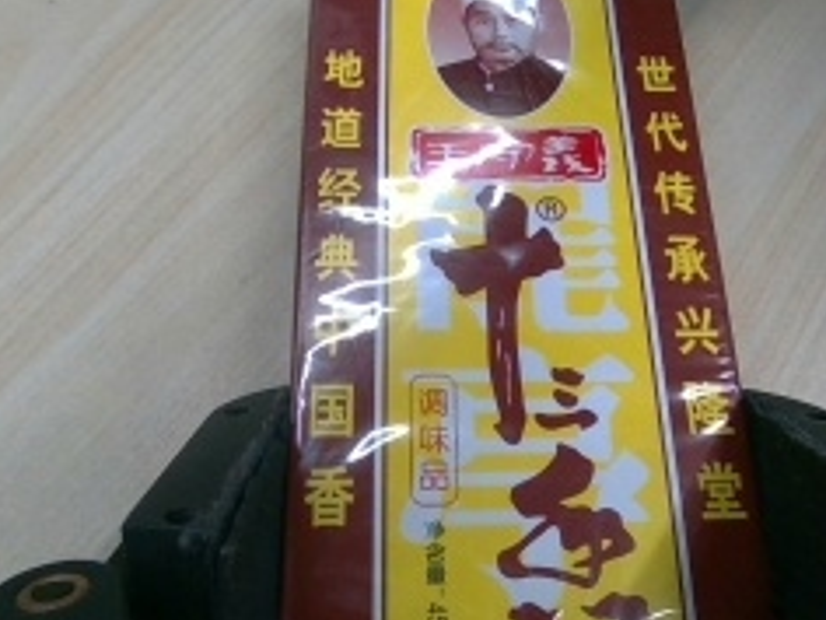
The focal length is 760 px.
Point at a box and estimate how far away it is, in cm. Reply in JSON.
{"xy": [526, 527], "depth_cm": 7.9}
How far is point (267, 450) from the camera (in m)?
0.08
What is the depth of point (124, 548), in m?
0.06
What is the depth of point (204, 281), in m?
0.13
